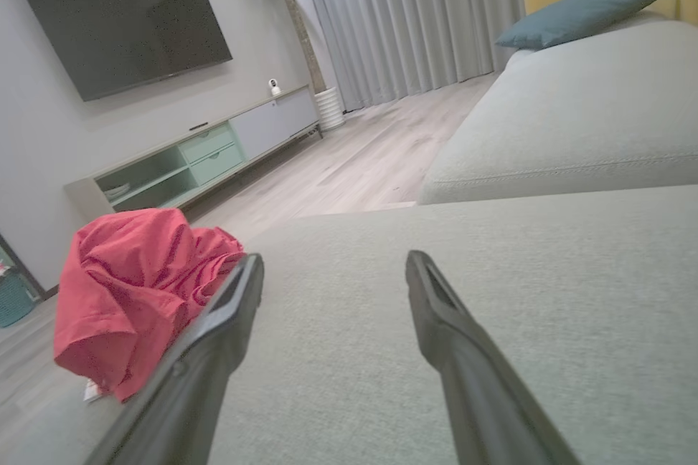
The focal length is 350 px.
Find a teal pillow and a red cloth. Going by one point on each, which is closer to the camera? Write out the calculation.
Teal pillow: at (605, 3), depth ~ 122.3 cm
Red cloth: at (148, 265), depth ~ 32.2 cm
Comparison: 32.2 < 122.3
Closer to the camera: red cloth
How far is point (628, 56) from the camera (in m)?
0.771
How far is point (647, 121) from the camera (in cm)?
47.4
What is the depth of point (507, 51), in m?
3.136
